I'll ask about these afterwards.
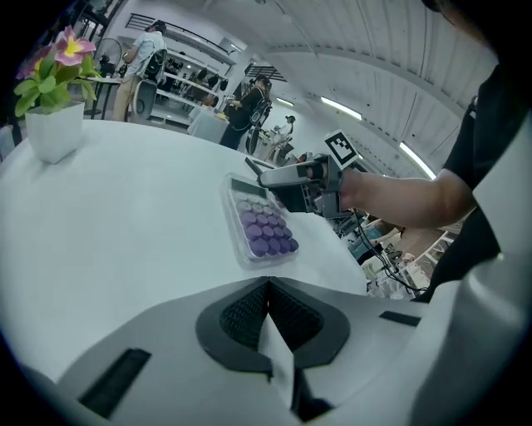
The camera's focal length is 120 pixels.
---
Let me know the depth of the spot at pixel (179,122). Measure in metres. 2.31 m
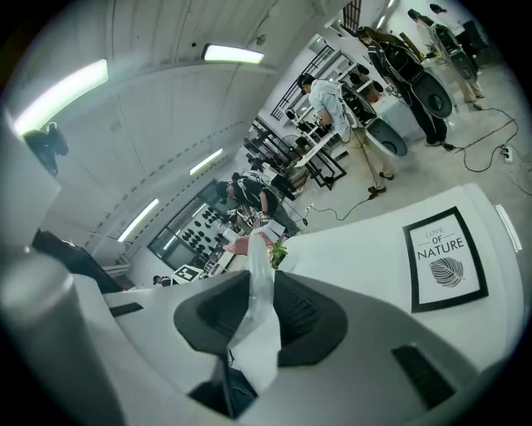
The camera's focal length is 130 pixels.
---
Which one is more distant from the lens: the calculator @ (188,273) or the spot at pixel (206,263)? the spot at pixel (206,263)
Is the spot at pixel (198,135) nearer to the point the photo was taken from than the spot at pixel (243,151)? yep
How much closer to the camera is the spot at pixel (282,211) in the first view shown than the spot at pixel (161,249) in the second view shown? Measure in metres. 2.95 m
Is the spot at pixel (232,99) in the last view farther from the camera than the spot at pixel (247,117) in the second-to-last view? yep
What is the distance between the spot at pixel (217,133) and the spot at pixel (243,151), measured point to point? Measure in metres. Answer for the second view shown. 2.24 m
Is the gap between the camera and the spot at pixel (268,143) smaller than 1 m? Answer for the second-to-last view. nope
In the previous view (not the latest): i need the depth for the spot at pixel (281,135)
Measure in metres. 2.72 m
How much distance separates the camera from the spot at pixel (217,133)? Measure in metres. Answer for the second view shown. 3.08 m
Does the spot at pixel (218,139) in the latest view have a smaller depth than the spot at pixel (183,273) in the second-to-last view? nope
